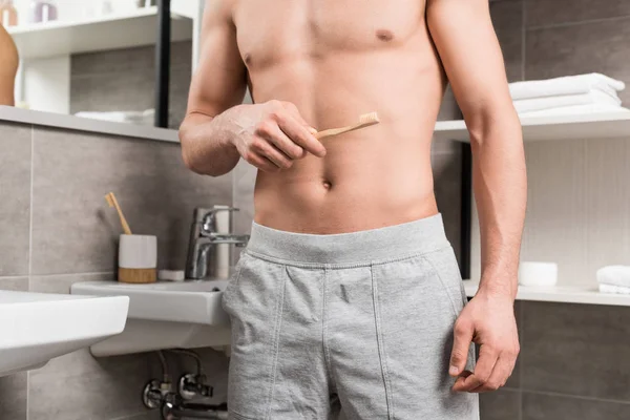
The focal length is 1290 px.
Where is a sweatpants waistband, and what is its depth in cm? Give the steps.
Location: (350, 243)
Edges: (247, 249), (446, 240)
Apparent size = sqrt((446 - 247)^2 + (249 - 240)^2) = 199 px
True size: about 34.2 cm
Depth = focal length * true size / apparent size = 1290 * 34.2 / 199 = 221.7 cm
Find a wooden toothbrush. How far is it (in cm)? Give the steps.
Location: (357, 126)
Edges: (315, 138), (377, 117)
Apparent size = sqrt((377 - 315)^2 + (138 - 117)^2) = 65 px
True size: about 10.4 cm
Depth = focal length * true size / apparent size = 1290 * 10.4 / 65 = 206.4 cm
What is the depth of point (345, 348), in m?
2.176
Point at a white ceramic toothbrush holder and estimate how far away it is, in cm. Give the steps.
Location: (138, 258)
Edges: (137, 281), (139, 235)
Apparent size = sqrt((139 - 137)^2 + (281 - 235)^2) = 46 px
True size: about 10.2 cm
Depth = focal length * true size / apparent size = 1290 * 10.2 / 46 = 286.0 cm
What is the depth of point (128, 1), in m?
3.193
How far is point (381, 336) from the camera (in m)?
2.178
